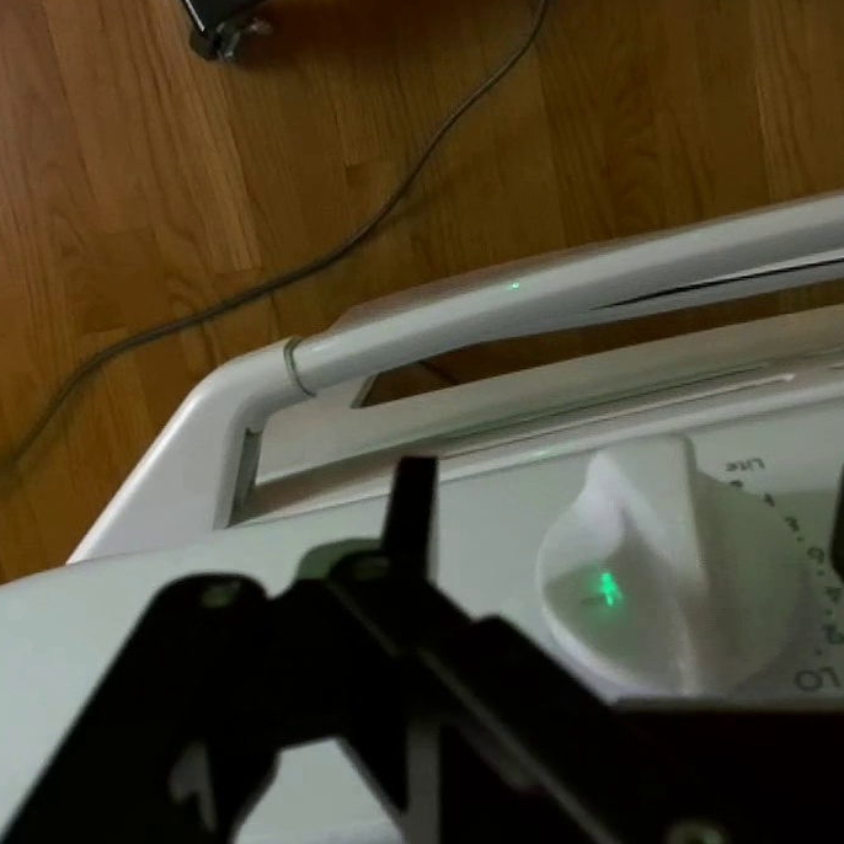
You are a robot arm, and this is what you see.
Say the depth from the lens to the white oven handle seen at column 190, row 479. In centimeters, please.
26.6 cm
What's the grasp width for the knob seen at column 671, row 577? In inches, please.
1.8 in
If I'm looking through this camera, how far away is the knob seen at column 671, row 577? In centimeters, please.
15.4 cm
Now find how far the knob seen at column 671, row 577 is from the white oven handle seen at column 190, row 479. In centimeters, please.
16.2 cm
